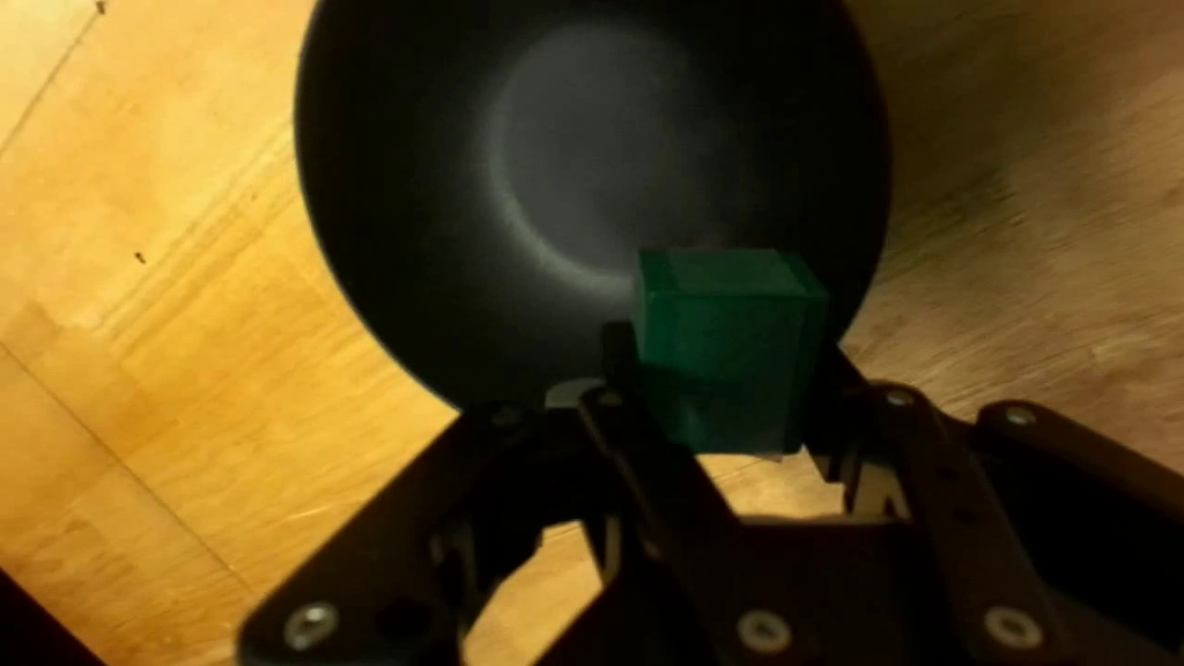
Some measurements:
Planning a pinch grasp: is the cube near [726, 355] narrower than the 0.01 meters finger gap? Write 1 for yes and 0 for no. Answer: 0
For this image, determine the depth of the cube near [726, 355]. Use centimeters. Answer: 14 centimeters
